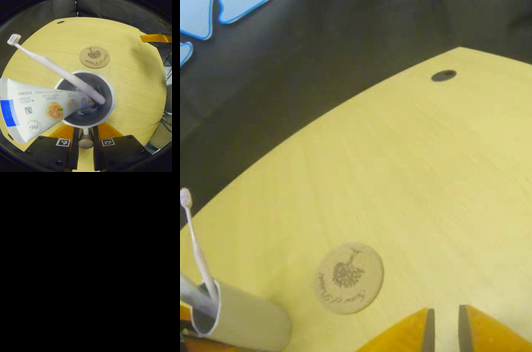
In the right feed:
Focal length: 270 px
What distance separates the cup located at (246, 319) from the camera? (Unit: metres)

0.207 m

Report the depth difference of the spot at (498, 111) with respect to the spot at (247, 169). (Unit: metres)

-0.329 m

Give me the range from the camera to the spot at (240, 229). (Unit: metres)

0.468 m

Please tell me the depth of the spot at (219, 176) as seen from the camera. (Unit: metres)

0.672 m

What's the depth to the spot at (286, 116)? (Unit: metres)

0.629 m

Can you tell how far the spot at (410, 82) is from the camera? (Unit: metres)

0.557 m

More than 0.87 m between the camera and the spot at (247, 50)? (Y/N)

N

